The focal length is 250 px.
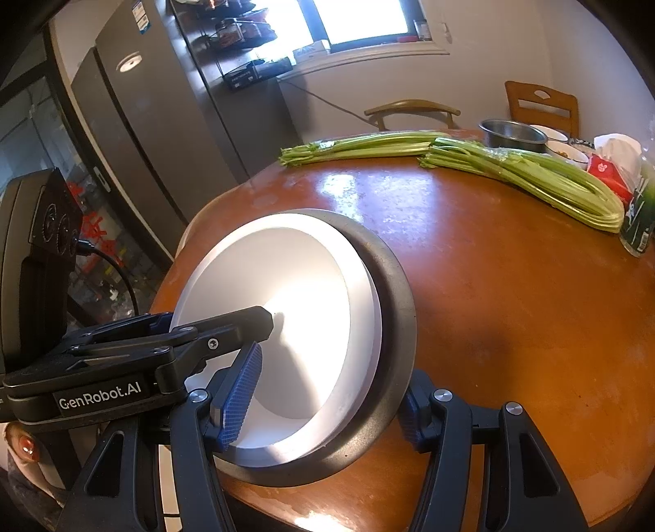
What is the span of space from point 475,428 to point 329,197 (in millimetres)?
429

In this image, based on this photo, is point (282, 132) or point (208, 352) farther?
point (282, 132)

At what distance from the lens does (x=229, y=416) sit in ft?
0.237

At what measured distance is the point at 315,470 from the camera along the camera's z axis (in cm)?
7.4

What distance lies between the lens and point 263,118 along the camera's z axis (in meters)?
1.003

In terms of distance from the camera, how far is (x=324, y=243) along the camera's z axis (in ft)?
0.328

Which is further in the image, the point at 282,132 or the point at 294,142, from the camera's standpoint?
the point at 294,142

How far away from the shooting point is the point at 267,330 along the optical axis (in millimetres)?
130

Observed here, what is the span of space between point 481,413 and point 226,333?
4.35 inches

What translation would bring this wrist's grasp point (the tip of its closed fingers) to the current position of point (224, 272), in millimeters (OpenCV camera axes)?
(-55, -40, 1)

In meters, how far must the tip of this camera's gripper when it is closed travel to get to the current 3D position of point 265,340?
0.035

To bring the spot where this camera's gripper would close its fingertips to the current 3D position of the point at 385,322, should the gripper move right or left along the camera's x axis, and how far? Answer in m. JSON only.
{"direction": "right", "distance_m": 0.022}

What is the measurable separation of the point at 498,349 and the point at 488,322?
0.099 ft

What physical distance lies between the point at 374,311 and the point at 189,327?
0.251ft

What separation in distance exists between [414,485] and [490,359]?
0.127 m

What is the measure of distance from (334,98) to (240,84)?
585 mm

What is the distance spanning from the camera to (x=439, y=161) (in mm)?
411

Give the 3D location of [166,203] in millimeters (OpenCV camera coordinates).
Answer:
(-846, -410, 1121)

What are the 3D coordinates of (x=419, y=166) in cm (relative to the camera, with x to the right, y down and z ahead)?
(19.0, -22.4, 43.9)

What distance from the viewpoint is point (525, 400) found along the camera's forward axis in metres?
0.146

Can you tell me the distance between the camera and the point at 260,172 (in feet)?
2.111

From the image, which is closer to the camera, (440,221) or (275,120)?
(440,221)

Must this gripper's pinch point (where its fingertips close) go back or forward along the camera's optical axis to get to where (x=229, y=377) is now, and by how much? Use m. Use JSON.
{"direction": "back", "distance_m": 0.043}

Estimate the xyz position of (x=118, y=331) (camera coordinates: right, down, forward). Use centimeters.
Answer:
(-12.9, 3.3, 11.8)

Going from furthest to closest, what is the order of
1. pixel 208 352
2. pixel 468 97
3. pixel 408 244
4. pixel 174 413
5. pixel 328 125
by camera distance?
1. pixel 328 125
2. pixel 468 97
3. pixel 408 244
4. pixel 208 352
5. pixel 174 413

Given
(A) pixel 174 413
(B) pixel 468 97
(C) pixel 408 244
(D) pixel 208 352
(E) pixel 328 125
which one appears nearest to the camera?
(A) pixel 174 413

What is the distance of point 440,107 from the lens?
912mm
